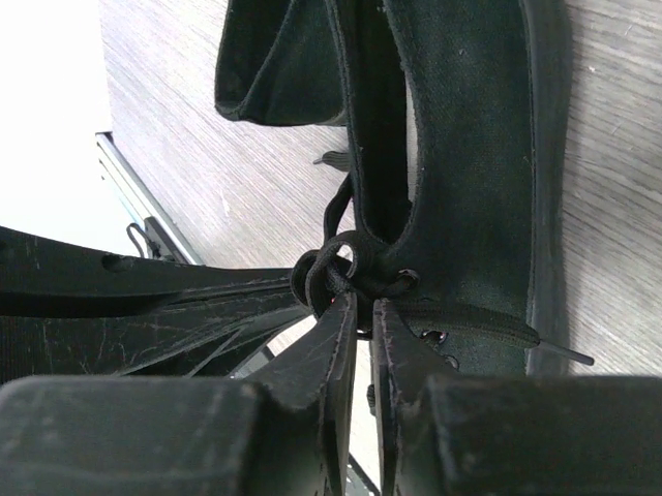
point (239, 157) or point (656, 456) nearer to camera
point (656, 456)
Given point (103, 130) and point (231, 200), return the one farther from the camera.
point (103, 130)
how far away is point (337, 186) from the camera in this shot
around 27.0 cm
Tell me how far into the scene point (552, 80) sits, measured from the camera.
around 13.8 cm
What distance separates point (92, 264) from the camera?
around 15.2 cm
